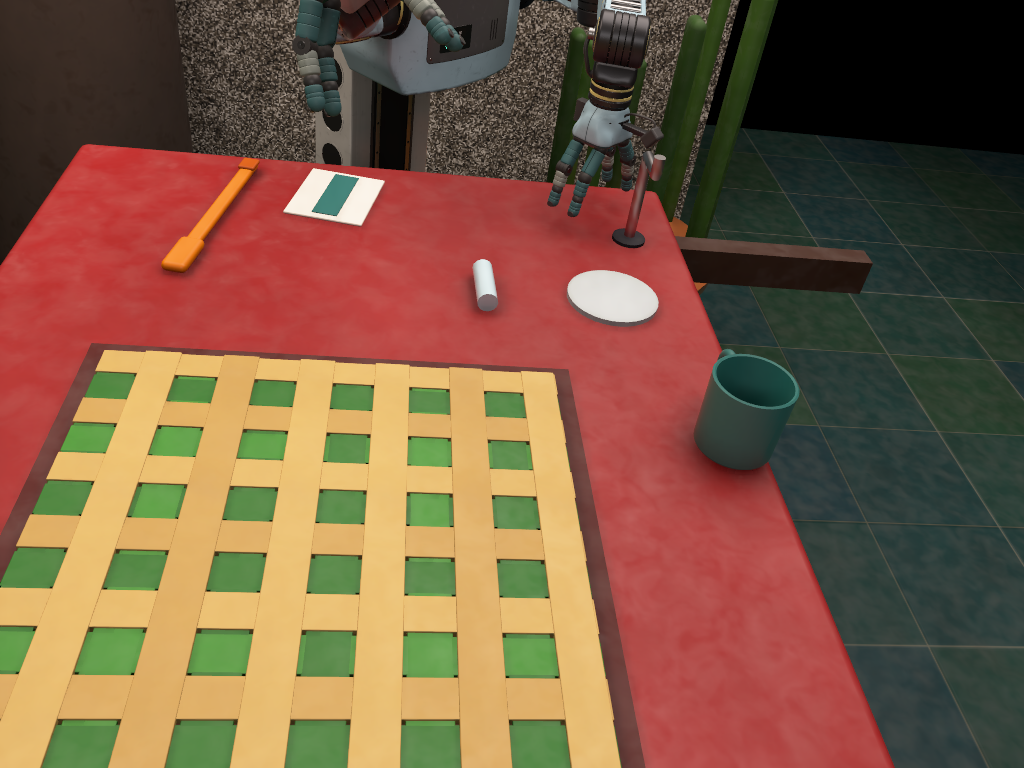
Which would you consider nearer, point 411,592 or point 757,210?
point 411,592

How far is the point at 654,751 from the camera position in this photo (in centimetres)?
69.3

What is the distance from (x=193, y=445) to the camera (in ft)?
2.845

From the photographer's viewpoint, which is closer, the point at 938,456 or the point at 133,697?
the point at 133,697

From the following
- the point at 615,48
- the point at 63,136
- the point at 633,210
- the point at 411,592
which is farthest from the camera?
the point at 63,136

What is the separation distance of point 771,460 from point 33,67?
187.2 centimetres

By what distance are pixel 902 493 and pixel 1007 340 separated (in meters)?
0.898

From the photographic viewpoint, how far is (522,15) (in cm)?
253.1

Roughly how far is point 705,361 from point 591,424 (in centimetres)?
20.3

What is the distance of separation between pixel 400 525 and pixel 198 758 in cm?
25.7

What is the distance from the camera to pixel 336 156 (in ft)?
5.713

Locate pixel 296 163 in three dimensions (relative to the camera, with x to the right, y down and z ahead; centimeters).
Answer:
(-32.5, -33.2, 136.4)

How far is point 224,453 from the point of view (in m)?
0.860

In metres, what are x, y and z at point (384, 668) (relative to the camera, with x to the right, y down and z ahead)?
(-0.099, 0.221, 0.703)

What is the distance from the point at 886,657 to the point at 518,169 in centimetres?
176.6

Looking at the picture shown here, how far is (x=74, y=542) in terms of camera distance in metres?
0.758

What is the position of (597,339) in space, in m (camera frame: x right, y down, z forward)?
(0.105, -0.054, 1.108)

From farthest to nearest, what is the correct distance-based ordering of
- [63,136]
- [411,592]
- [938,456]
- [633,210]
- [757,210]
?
[757,210] → [938,456] → [63,136] → [633,210] → [411,592]

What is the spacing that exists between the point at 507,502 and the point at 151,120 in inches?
69.07

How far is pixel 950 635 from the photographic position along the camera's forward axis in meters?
1.784

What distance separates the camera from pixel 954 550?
1968 mm

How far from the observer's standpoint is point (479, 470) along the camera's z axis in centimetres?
88.6
